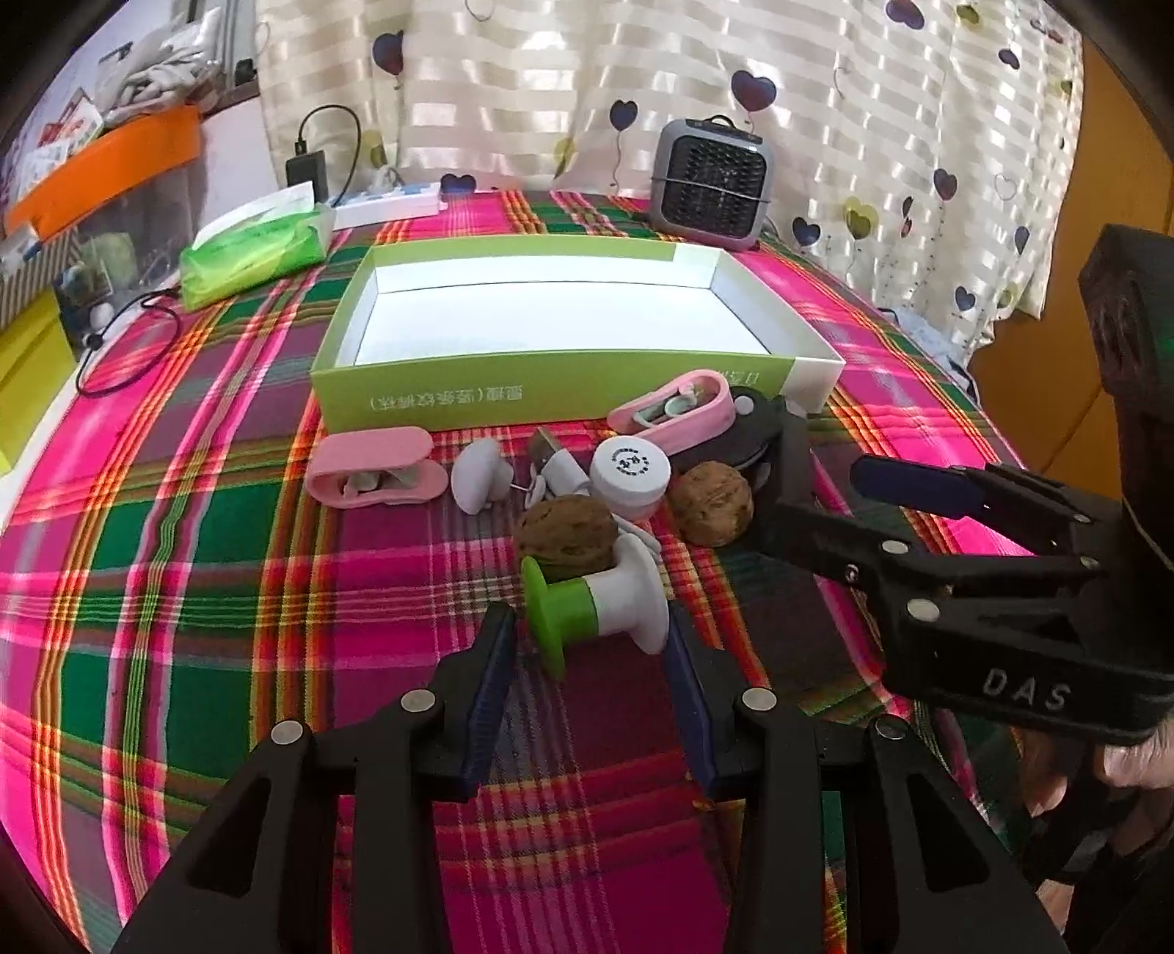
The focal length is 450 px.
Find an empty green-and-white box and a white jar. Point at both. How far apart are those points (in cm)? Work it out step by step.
Empty green-and-white box: pixel (566, 400), depth ≈ 18.2 cm
White jar: pixel (632, 477), depth ≈ 15.0 cm
Difference in the image plane ≈ 4.1 cm
Depth difference = 18.2 − 15.0 = 3.2 cm
Straight-line distance = √(difference in the image plane² + depth difference²) = √(4.1² + 3.2²) = 5.2 cm
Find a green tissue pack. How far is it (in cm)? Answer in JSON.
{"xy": [254, 253], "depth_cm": 24.9}
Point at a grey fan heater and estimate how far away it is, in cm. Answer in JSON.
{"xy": [709, 183], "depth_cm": 35.4}
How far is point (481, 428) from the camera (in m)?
0.18
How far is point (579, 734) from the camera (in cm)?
11.2
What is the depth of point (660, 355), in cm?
17.4
